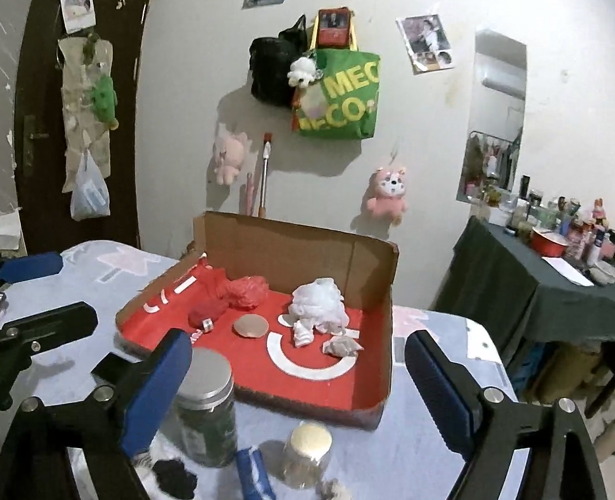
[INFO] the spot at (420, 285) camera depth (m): 1.43
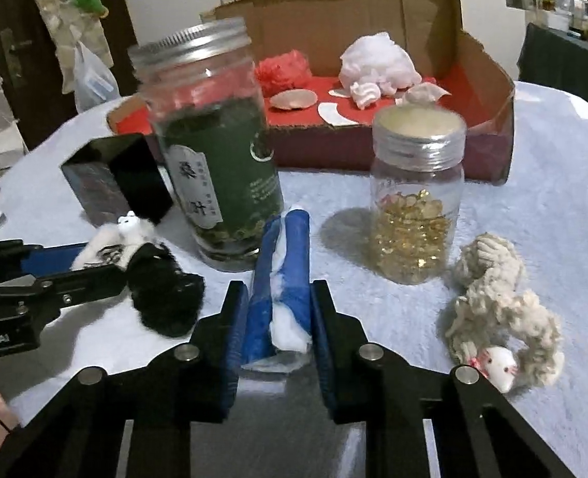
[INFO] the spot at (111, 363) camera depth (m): 0.14
